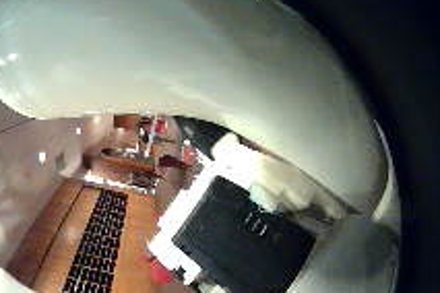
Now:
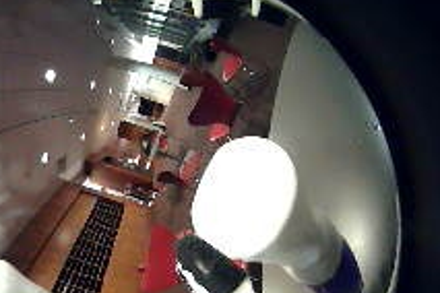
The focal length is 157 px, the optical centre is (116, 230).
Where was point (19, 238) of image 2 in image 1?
[24, 240]
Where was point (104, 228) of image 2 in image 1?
[109, 219]
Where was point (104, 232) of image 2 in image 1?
[110, 224]
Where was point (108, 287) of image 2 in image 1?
[119, 281]
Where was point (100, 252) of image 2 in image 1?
[107, 245]
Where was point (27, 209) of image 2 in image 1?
[29, 209]
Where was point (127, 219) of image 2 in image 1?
[131, 209]
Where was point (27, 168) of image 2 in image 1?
[26, 167]
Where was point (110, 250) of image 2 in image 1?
[118, 242]
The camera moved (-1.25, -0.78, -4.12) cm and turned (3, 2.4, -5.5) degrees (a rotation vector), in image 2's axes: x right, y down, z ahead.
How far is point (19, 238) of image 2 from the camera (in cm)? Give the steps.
Same point in image 1: (24, 240)
Lens distortion: too large to triangulate
Depth ≈ 350.5 cm
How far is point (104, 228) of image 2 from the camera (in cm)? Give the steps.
Same point in image 1: (109, 219)
Lens distortion: small
Without the rotation = (109, 219) rotated by (-3, -2.4, 5.5) degrees = (103, 226)
Disparity in y = 226 − 228 = -2 px, too small to triangulate
Depth ≈ 465.0 cm
